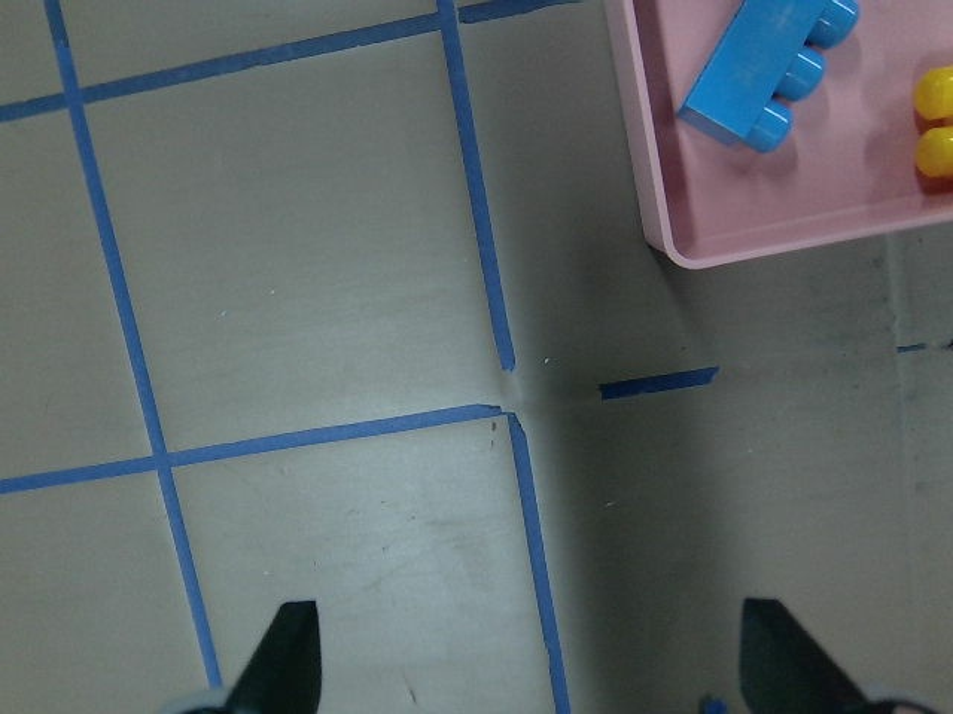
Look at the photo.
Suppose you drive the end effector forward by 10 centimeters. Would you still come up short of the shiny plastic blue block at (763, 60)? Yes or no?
yes
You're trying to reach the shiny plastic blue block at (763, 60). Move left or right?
The answer is right.
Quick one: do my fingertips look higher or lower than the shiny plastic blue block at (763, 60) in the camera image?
The fingertips are lower in the camera image.
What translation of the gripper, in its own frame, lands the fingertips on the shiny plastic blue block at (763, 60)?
It's 13.8 centimeters right, 19.4 centimeters up and 23.6 centimeters forward.
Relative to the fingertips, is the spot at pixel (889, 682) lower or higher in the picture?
The spot at pixel (889, 682) is lower in the picture.
